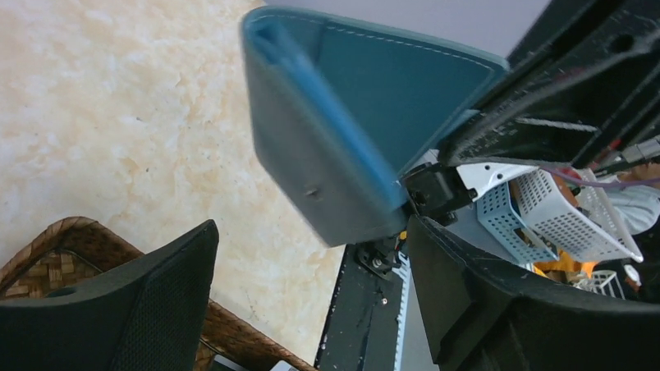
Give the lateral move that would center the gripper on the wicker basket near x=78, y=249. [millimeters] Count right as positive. -186
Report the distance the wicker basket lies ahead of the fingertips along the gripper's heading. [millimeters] 53
